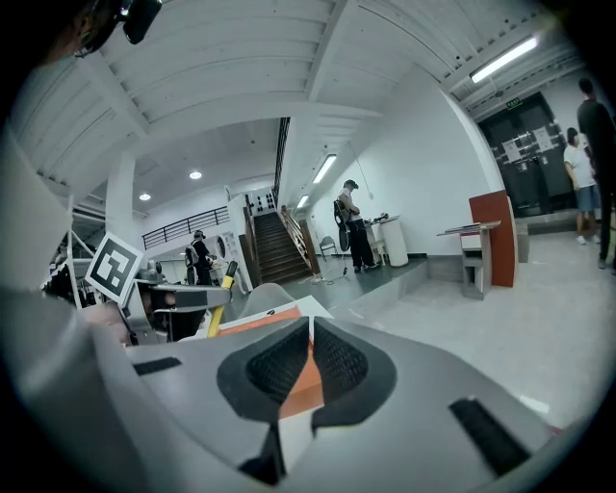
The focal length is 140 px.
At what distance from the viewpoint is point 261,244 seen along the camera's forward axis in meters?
4.904

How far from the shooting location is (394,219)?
202.7cm

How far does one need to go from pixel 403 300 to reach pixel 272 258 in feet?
11.231

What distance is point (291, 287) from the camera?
2.807 m

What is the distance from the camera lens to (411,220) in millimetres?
2076

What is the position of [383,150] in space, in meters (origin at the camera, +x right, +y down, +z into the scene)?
(1.281, -1.677, 2.131)

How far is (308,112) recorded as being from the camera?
5.152ft

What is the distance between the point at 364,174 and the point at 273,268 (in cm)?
313.9

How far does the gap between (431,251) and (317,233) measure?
4.490m

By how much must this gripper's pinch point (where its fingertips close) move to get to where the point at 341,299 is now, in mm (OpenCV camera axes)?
(374, 598, 1562)

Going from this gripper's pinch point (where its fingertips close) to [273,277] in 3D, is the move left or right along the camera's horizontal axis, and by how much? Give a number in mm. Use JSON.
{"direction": "left", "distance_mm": 904}

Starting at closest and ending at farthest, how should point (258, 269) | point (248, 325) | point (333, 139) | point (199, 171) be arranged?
point (248, 325)
point (333, 139)
point (258, 269)
point (199, 171)

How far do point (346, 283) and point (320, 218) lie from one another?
383.6 cm

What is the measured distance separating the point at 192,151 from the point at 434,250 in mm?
8226

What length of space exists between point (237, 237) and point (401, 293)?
3304 mm

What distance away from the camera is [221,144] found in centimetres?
486.0

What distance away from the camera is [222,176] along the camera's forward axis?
6.565 m

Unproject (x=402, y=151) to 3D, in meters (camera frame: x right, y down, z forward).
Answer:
(1.437, -1.473, 1.809)

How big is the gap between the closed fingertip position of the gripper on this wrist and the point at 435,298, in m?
2.079

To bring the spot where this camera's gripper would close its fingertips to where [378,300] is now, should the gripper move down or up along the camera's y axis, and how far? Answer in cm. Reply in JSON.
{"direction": "down", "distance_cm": 62.8}

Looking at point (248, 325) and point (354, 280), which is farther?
point (354, 280)

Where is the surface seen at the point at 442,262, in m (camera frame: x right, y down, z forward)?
(1.886, 0.237, 1.657)

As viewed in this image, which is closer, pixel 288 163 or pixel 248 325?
pixel 248 325

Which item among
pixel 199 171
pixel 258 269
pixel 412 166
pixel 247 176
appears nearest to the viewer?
pixel 412 166

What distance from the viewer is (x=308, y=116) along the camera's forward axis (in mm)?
1720

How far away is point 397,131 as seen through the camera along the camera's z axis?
68.01 inches
